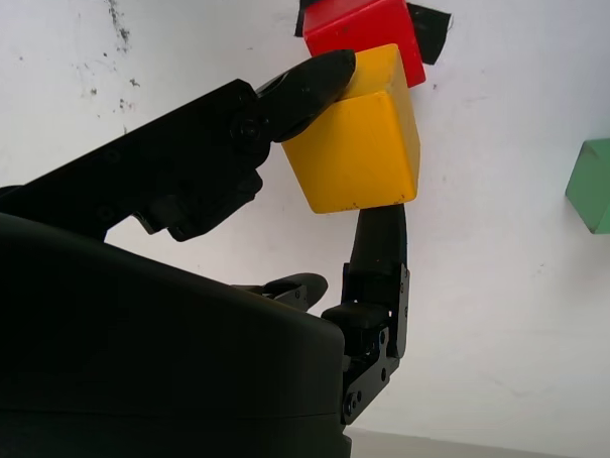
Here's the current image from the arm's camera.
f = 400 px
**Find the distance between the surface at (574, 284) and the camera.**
roughly 36.7 cm

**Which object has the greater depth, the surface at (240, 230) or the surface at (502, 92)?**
the surface at (240, 230)

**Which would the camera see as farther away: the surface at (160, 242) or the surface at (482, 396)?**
the surface at (482, 396)

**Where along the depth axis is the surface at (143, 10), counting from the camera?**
roughly 22.7 cm

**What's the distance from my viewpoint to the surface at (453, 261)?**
roughly 35.5 cm

